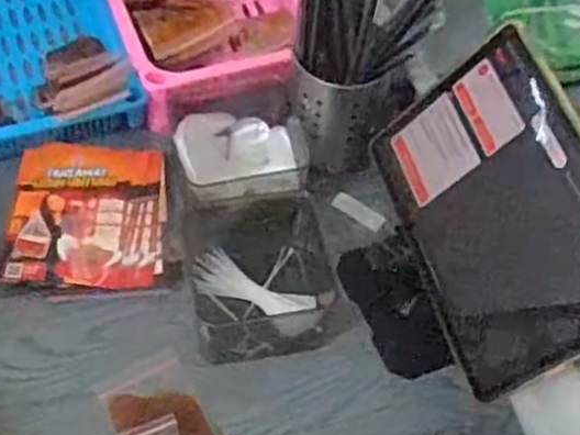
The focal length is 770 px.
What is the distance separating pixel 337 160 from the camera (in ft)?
2.451

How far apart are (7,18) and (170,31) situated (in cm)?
20.6

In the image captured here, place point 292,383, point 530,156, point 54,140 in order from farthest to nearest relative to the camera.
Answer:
point 54,140
point 292,383
point 530,156

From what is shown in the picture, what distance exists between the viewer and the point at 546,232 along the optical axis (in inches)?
22.05

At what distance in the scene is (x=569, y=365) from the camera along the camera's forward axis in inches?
21.18

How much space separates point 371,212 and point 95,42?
34.5cm

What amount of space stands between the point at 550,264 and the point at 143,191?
365 mm

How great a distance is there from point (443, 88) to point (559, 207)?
15.1 cm

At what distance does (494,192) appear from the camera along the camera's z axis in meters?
0.593

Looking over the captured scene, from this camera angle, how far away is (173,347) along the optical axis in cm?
63.7

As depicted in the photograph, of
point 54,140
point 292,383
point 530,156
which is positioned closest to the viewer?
point 530,156

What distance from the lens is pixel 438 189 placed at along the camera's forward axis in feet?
2.059

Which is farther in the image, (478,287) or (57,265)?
(57,265)

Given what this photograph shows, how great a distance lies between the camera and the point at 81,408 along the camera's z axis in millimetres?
618

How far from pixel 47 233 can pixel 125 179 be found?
0.293 feet

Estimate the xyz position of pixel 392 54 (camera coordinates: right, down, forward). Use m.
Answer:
(0.087, -0.138, 0.656)

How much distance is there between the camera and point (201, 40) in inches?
31.07

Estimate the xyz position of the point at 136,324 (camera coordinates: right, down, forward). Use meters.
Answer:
(-0.131, 0.091, 0.649)

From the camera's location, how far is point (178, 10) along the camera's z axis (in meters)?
0.788

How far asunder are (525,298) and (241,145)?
31.7 centimetres

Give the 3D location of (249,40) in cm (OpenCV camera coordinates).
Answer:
(-4.3, -18.7, 81.5)

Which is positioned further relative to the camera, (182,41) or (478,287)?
(182,41)

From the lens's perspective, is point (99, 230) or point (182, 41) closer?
point (99, 230)
